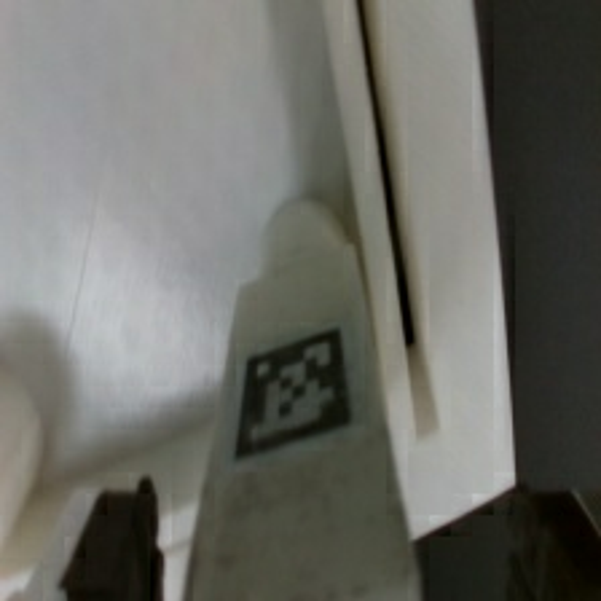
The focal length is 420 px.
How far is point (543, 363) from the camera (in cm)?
14.9
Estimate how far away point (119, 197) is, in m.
0.131
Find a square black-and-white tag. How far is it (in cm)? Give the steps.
Position in the image: (296, 390)
Edge pixels: (242, 407), (345, 376)
Size in the image = sqrt((345 - 242)^2 + (407 - 376)^2) = 108 px
True size ≈ 1.9 cm
Distance = focal length * true size / size in the image = 420 * 1.9 / 108 = 7.4 cm
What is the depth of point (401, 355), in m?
0.115
